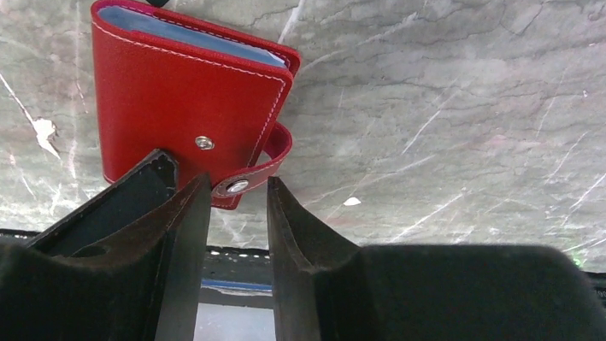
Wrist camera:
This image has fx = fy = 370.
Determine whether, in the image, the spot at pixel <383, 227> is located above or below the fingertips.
below

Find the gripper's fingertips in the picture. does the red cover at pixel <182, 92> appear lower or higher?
higher

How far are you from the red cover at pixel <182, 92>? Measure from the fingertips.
~41 millimetres

